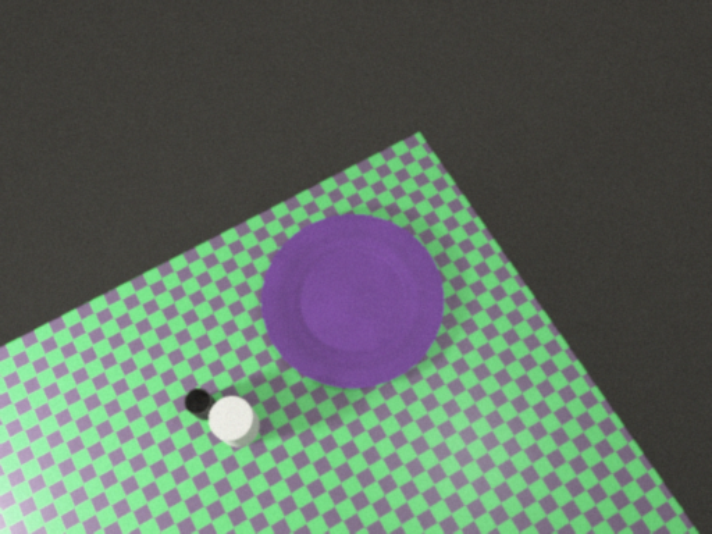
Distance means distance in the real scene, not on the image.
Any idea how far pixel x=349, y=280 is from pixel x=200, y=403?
24.4 cm
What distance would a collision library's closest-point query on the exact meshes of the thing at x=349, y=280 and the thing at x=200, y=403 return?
9.6 cm
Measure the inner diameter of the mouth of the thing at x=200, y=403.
3.0 cm
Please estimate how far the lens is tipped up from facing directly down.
20°
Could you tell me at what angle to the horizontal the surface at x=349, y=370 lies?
8°
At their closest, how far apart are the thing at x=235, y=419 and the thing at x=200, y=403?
0.7 cm
